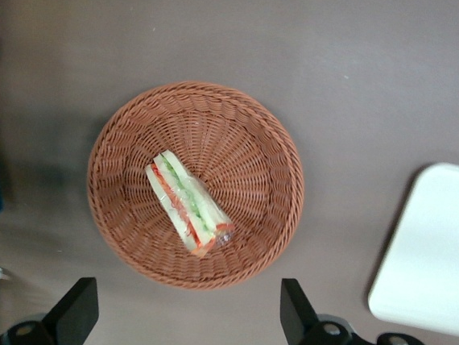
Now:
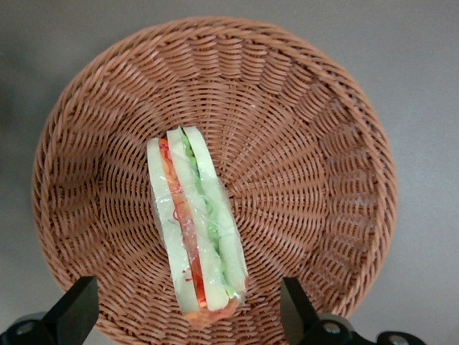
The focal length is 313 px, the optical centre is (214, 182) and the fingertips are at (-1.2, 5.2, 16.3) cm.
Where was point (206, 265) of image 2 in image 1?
[194, 224]
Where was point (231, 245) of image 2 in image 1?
[205, 210]
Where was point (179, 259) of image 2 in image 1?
[181, 227]
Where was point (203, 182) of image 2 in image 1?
[181, 182]
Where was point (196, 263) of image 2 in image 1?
[190, 225]
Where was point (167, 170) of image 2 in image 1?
[161, 182]
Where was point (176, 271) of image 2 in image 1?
[181, 232]
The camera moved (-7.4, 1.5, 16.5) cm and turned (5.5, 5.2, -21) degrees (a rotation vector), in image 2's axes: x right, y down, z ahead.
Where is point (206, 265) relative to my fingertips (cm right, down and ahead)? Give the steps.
In image 1: (194, 224)
Lens distortion: small
Corrected for the turn = (194, 224) rotated by (-5.5, -5.2, 21) degrees = (146, 240)
Shift in x = 146 - 206 = -60 px
Pixels from centre = 146 - 214 = -68 px
Depth = (focal length * move right - pixels from centre * move ahead) / shift = (313 * (-7.4) - (-68) * 16.5) / (-60) = (-2316.2 - (-1122)) / (-60) = -1194.2 / (-60) = 19.9 cm
Right of the camera = (x - centre x) * depth / focal length = (206 - 214) * 19.9 / 313 = -0.5 cm
Down from the camera = (y - centre y) * depth / focal length = (265 - 182) * 19.9 / 313 = 5.3 cm
Offset = (right, down, depth) - fingertips = (-0.5, 5.3, 19.9) - (-1.2, 5.2, 16.3) = (0.7, 0.1, 3.6) cm
Would the fingertips close on that exact spot? no
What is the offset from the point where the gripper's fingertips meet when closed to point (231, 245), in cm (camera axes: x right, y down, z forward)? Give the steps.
In image 1: (205, 210)
Lens distortion: small
Corrected for the turn = (205, 210) rotated by (-5.5, -5.2, 21) degrees = (162, 230)
Shift in x = 162 - 231 = -69 px
Pixels from centre = 162 - 214 = -52 px
Depth = (focal length * move right - pixels from centre * move ahead) / shift = (313 * (-7.4) - (-52) * 16.5) / (-69) = (-2316.2 - (-858)) / (-69) = -1458.2 / (-69) = 21.1 cm
Right of the camera = (x - centre x) * depth / focal length = (231 - 214) * 21.1 / 313 = 1.1 cm
Down from the camera = (y - centre y) * depth / focal length = (245 - 182) * 21.1 / 313 = 4.2 cm
Offset = (right, down, depth) - fingertips = (1.1, 4.2, 21.1) - (-1.2, 5.2, 16.3) = (2.3, -1.0, 4.8) cm
Would the fingertips close on that exact spot? no
